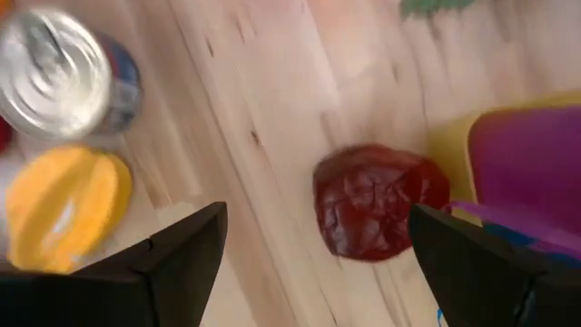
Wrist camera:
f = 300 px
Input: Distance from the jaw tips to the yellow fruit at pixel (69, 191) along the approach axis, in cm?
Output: About 8.5 cm.
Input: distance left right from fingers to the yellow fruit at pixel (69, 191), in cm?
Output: 16.1 cm left.
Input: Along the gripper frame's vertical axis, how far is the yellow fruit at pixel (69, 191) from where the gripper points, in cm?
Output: 3.2 cm down.
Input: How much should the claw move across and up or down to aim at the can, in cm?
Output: 15.7 cm left and 3.4 cm up.
